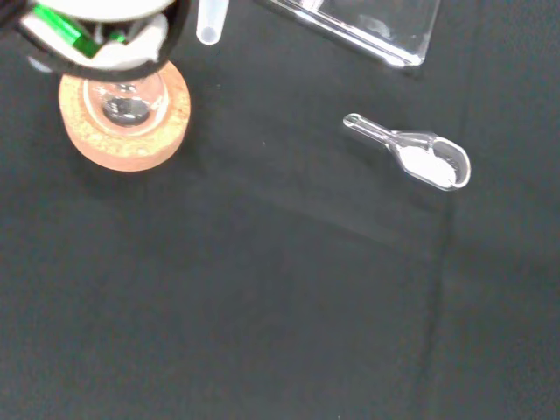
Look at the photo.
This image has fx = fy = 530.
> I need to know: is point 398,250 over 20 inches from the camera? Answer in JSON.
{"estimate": false}
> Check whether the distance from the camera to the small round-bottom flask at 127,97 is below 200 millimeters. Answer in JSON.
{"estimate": false}
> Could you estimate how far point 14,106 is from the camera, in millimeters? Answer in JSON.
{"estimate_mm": 346}
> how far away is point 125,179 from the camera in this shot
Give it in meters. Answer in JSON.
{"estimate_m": 0.355}
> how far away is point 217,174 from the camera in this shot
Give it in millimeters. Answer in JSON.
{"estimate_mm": 375}
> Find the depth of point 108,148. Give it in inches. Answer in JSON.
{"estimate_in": 13.0}
